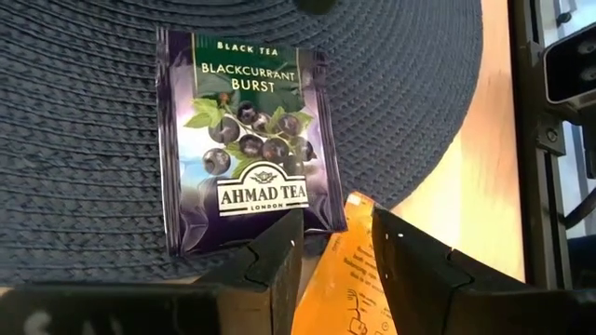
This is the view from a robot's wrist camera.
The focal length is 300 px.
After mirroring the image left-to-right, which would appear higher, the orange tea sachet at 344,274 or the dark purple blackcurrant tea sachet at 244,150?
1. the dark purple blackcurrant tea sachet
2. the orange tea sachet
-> 1.
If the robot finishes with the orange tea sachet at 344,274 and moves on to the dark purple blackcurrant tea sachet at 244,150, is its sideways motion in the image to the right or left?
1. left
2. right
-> 1.
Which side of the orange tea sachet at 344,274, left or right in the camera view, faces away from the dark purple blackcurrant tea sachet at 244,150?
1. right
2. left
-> 1.
